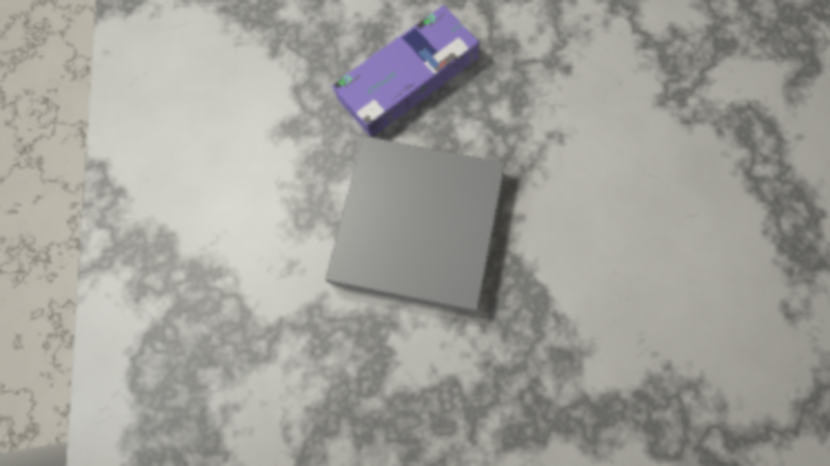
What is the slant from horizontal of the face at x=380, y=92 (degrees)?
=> roughly 0°
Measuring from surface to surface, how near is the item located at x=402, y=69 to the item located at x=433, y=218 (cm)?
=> roughly 0.7 cm
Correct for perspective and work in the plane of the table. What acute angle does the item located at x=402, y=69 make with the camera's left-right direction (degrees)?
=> roughly 39°
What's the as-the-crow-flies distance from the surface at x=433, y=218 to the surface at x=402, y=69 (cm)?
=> roughly 11.2 cm
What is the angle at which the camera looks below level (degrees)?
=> roughly 77°
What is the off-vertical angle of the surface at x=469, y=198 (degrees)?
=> roughly 90°
